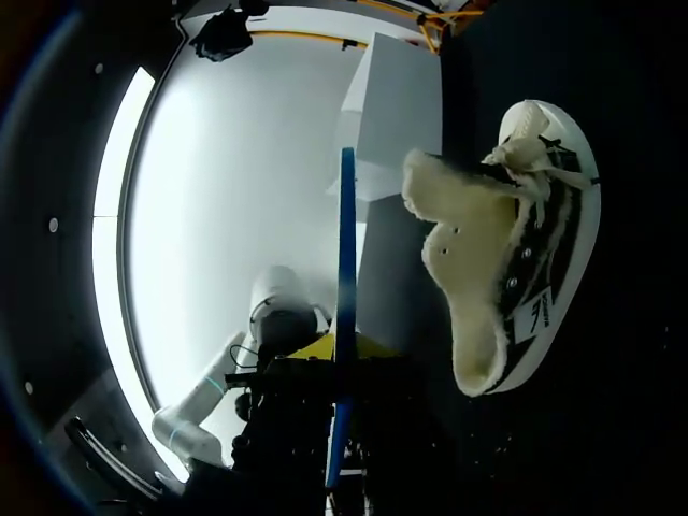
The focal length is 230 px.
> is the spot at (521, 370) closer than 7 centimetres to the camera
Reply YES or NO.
NO.
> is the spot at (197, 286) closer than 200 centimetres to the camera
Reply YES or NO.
YES.
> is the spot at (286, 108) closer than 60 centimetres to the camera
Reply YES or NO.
NO.
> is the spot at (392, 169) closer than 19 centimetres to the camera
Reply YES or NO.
NO.
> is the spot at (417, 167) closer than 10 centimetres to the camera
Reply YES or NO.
NO.
